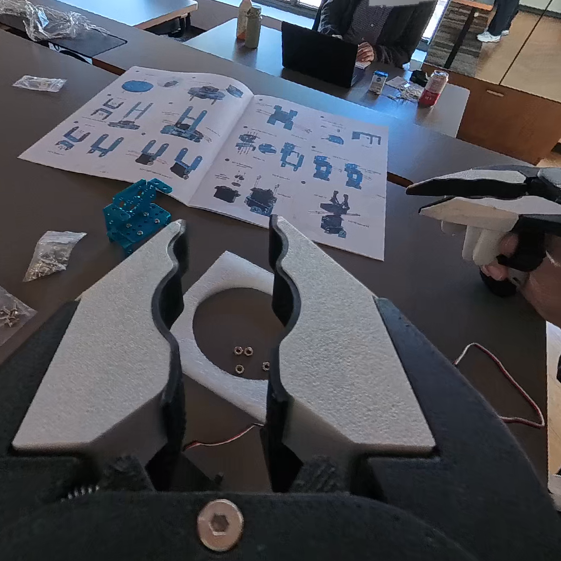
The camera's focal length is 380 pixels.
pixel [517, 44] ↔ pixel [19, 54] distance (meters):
2.755
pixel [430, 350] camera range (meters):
0.086
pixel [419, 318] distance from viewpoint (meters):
0.366
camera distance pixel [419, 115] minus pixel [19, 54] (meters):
0.996
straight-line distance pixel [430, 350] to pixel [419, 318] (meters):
0.295
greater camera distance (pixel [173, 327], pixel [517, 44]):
pixel [517, 44]
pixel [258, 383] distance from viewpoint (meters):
0.282
